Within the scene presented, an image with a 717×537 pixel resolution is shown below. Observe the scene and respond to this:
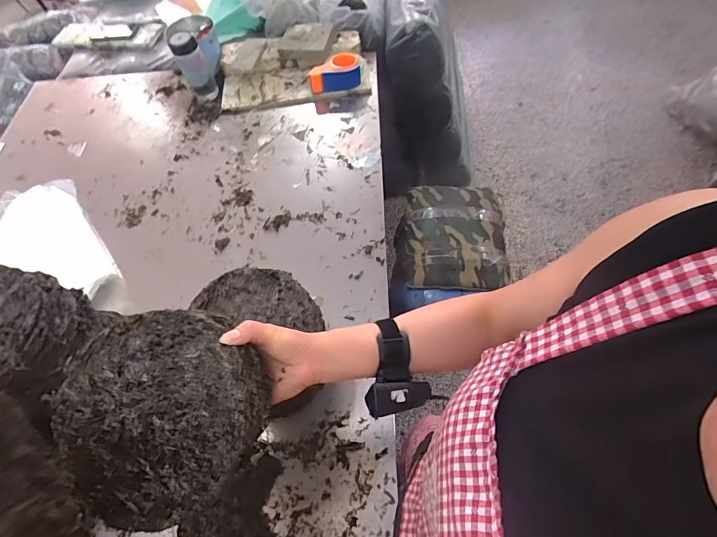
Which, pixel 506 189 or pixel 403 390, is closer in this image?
pixel 403 390

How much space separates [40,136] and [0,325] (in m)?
0.90

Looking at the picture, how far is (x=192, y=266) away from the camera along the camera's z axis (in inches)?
35.96

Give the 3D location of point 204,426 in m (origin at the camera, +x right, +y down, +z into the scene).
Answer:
(-0.143, 0.147, 0.376)

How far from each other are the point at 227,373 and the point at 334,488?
0.40m

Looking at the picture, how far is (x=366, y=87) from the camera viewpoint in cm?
118.0

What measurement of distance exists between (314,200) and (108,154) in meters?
0.64

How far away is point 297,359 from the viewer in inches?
17.11

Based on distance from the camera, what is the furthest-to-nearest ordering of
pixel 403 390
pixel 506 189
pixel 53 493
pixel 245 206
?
pixel 506 189, pixel 245 206, pixel 403 390, pixel 53 493

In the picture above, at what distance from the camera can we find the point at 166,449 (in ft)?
1.24

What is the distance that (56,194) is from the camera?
1034mm

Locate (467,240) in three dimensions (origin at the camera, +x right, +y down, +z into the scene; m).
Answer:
(0.286, -0.074, 1.056)

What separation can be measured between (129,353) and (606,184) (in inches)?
75.21

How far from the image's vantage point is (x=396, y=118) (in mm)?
1468

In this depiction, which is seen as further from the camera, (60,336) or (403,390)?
(60,336)

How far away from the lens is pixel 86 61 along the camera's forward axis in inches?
55.13

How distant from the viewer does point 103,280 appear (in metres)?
0.91

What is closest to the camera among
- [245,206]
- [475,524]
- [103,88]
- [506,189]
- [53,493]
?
[475,524]

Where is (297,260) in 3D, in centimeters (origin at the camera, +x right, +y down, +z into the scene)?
(-13.7, -1.9, 90.1)

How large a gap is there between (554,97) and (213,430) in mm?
2225

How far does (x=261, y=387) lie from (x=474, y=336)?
233 mm

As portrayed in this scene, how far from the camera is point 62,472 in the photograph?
1.213 feet

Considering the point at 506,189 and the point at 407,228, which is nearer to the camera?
the point at 407,228
